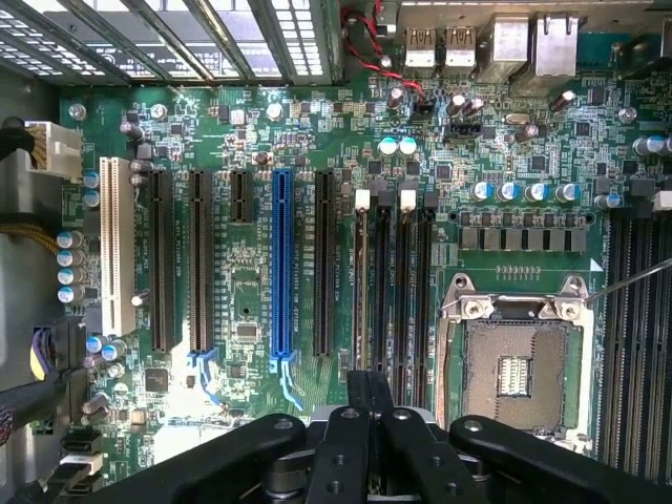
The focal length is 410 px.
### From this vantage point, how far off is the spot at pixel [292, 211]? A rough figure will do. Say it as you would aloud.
Twenty centimetres.

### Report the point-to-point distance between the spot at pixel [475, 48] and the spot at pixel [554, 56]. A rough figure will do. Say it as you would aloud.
Three centimetres.

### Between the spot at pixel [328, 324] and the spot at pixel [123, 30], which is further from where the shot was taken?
The spot at pixel [328, 324].

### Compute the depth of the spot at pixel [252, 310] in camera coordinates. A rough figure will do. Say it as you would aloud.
Twenty-one centimetres.

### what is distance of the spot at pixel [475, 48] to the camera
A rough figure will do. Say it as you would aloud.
Nineteen centimetres.

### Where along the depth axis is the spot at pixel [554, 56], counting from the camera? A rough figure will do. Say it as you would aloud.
Seventeen centimetres.

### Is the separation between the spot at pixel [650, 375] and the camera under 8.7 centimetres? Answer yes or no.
No.

